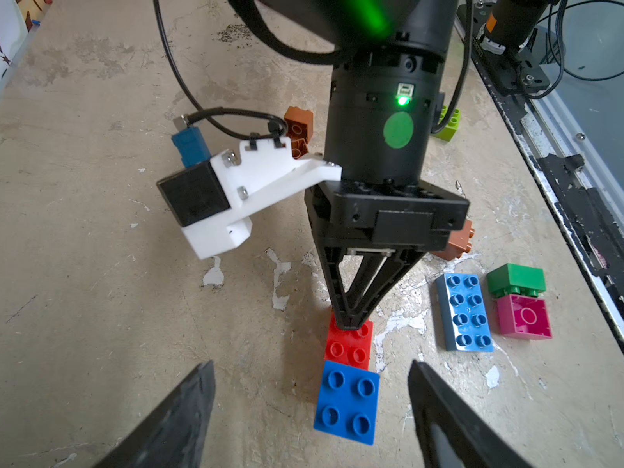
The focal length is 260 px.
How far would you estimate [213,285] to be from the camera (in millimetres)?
265

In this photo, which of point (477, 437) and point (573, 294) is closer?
point (477, 437)

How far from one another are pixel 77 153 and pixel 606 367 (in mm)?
607

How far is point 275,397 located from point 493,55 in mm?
518

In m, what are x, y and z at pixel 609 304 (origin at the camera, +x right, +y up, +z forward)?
(0.292, -0.065, 0.255)

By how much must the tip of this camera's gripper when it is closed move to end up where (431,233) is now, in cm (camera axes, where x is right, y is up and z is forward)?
(5.6, 4.9, 2.8)

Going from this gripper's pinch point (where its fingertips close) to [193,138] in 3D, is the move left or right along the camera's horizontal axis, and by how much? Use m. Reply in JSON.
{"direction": "left", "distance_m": 0.062}

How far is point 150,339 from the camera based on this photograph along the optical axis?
0.805 ft

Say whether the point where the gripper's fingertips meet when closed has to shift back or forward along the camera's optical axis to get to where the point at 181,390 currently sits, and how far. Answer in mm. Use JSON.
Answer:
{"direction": "back", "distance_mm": 19}

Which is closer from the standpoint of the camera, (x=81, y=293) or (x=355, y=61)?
(x=355, y=61)

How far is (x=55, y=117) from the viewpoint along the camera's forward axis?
0.358 metres

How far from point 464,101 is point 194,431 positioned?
44.7 cm

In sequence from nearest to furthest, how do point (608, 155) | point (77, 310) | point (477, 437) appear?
1. point (477, 437)
2. point (77, 310)
3. point (608, 155)

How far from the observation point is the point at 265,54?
408 millimetres

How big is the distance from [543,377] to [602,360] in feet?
0.197

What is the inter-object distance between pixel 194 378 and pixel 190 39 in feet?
1.668

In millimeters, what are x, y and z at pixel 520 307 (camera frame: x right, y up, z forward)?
(194, -64, 243)

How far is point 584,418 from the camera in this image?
0.220 meters

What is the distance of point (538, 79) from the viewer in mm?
369

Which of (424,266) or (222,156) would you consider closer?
(222,156)

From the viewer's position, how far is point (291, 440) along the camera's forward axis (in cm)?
21.5

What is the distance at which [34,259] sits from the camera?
0.277 meters

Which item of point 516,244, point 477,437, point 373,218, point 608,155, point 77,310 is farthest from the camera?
point 608,155

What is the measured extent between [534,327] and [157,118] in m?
0.482

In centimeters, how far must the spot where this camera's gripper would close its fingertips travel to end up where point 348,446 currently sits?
16.4

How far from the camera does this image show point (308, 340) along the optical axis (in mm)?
244

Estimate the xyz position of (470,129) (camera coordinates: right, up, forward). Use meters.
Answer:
(0.212, 0.131, 0.347)
